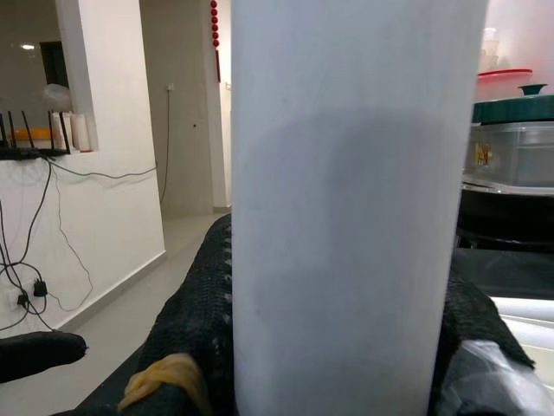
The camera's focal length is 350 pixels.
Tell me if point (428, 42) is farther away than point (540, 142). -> No
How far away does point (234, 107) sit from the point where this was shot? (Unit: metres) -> 0.063 m
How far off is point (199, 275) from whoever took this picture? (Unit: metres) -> 0.066 m
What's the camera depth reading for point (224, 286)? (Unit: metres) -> 0.064 m
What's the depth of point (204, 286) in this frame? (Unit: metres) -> 0.064 m
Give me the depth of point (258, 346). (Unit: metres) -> 0.056 m
